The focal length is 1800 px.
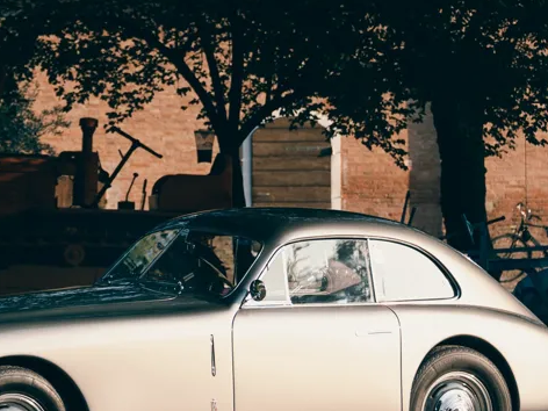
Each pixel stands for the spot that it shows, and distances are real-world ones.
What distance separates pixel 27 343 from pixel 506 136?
12971mm

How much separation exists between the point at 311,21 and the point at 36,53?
3.01 m

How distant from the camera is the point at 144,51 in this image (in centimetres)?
1797

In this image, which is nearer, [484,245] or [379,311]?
[379,311]

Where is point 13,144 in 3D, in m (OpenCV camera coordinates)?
(-3.57, -0.83, 24.54)

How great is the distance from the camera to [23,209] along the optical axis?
17497mm

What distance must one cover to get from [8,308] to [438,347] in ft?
7.29

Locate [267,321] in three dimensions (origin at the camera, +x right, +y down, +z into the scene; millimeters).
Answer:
(-32, 565, 8869)

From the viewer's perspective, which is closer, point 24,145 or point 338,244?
point 338,244

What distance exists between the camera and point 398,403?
29.9ft

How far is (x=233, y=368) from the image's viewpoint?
871 centimetres

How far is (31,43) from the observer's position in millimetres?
17013

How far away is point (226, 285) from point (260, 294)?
18 centimetres

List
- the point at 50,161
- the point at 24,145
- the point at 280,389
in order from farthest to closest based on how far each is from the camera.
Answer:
the point at 24,145 > the point at 50,161 > the point at 280,389

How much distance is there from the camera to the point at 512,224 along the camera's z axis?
27.9 metres

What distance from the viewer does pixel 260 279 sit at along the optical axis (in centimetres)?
899

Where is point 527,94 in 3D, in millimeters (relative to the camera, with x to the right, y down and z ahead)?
(2458, -1078, 17547)

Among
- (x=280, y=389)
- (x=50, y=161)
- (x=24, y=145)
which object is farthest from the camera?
(x=24, y=145)

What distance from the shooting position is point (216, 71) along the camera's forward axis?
17074 millimetres

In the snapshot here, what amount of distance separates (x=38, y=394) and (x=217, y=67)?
30.3ft

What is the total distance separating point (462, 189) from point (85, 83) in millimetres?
4101

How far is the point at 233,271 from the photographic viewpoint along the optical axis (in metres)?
9.06

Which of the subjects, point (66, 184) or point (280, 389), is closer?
point (280, 389)
